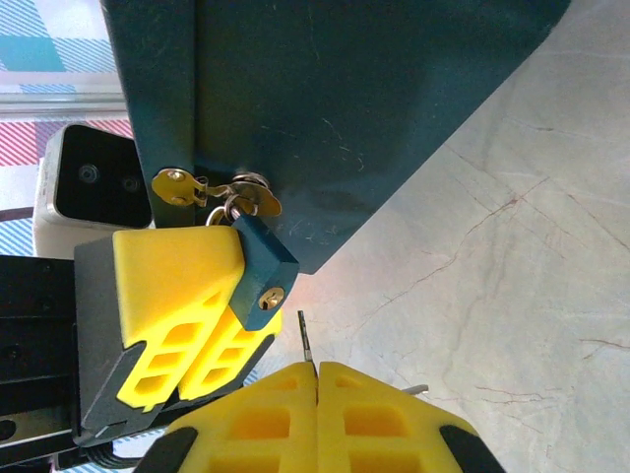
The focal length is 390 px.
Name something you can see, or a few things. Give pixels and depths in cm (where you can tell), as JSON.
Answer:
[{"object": "dark blue padlock", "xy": [258, 269], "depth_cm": 10.1}, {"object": "key", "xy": [303, 336]}]

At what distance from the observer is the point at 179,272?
101 mm

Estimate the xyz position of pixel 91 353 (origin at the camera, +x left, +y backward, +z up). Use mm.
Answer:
(63, -110, -33)

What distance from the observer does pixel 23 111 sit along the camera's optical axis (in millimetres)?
724

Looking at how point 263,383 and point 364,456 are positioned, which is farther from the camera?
point 263,383

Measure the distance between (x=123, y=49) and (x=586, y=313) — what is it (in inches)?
4.96

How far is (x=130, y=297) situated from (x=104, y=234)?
8.5cm

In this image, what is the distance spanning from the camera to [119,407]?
114mm

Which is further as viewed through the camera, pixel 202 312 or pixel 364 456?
pixel 202 312

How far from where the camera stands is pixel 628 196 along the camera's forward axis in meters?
0.091

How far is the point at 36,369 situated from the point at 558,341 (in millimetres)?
162

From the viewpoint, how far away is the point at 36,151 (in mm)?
728

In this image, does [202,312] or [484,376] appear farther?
[484,376]

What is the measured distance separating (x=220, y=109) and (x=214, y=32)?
0.018 meters

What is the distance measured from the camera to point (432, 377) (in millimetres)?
177

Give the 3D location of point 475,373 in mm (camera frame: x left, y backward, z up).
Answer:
(-64, -150, -53)

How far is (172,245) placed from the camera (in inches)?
4.06

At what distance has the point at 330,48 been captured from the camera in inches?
2.75
